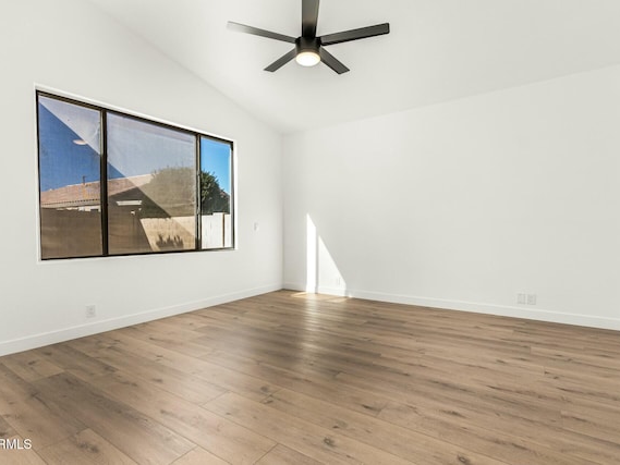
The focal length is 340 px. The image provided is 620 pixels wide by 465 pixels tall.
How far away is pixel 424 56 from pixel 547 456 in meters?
3.48

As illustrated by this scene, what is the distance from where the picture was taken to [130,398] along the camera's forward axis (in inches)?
81.9

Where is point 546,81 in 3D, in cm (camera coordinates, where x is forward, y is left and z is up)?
(379, -260, 167)

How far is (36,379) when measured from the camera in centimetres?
234

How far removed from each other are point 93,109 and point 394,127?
3.68 meters

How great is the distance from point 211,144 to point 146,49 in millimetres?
1372

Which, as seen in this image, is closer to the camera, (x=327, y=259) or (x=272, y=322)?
(x=272, y=322)

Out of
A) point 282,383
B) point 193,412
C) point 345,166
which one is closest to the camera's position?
point 193,412

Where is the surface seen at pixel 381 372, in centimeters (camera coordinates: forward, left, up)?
(247, -52, -102)

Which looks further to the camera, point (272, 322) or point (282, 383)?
point (272, 322)

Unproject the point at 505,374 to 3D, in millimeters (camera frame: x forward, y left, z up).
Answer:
(2466, -1397, -1016)

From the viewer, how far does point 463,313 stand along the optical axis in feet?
13.9

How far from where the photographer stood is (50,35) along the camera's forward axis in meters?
3.07

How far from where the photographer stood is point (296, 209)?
19.0 feet

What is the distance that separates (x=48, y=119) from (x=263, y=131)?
3.00 m

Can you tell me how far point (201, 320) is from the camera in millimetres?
3900

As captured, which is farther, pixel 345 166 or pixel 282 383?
pixel 345 166

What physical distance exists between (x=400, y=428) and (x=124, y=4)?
4320mm

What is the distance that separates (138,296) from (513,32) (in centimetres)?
460

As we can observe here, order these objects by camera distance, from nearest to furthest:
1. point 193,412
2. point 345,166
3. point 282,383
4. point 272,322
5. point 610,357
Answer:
1. point 193,412
2. point 282,383
3. point 610,357
4. point 272,322
5. point 345,166

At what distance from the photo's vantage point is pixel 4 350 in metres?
2.78

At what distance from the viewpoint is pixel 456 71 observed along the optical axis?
3.76 meters

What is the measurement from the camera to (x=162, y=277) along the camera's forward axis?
4.05m
